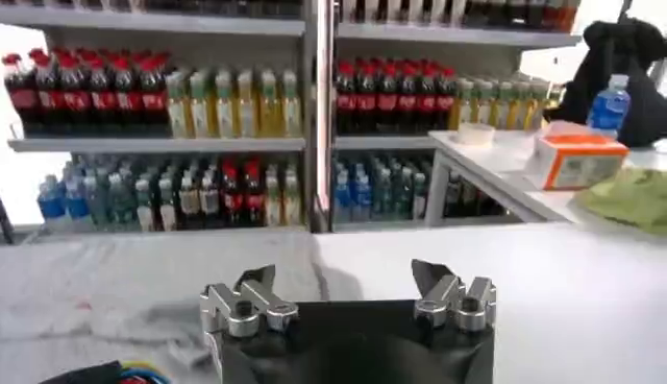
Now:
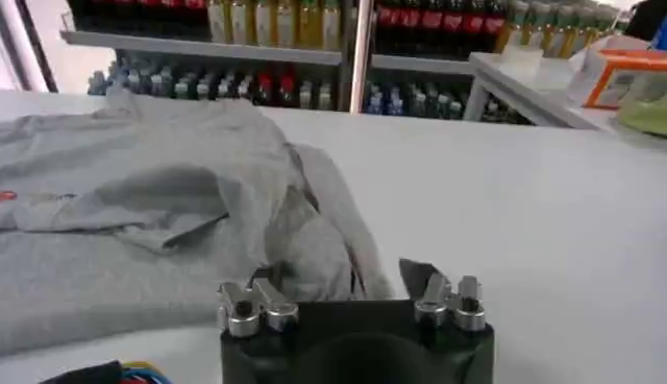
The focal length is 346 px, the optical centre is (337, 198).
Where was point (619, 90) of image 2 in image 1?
[572, 174]
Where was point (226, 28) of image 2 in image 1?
[187, 125]
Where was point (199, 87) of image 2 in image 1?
[161, 182]
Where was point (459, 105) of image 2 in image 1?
[423, 177]
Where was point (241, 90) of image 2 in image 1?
[205, 181]
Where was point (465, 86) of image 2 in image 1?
[426, 156]
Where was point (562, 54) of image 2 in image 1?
[509, 123]
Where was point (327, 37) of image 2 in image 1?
[289, 125]
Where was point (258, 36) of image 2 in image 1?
[221, 129]
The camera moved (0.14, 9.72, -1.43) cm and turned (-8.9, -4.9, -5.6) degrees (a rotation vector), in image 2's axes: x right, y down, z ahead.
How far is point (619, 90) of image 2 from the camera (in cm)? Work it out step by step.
Same point in image 1: (572, 174)
Lens distortion: small
With the camera's turn undone = (572, 174) rotated by (8.9, 4.9, 5.6) degrees = (627, 142)
Parallax in y = 142 − 90 = 52 px
Pixels from centre = 142 − 198 = -56 px
Depth = (focal length × move down − pixels from centre × move ahead) / parallax = (346 × 9.72 − (-56) × (-1.43)) / 52 = (3363.12 − 80.08) / 52 = 3283.04 / 52 = 63.1 cm
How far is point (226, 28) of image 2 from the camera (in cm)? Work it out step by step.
Same point in image 1: (187, 125)
Lens distortion: small
With the camera's turn undone = (187, 125) rotated by (8.9, 4.9, 5.6) degrees = (225, 57)
Parallax in y = 57 − 28 = 29 px
Pixels from centre = 57 − 198 = -141 px
Depth = (focal length × move down − pixels from centre × move ahead) / parallax = (346 × 9.72 − (-141) × (-1.43)) / 29 = (3363.12 − 201.63) / 29 = 3161.49 / 29 = 109.0 cm
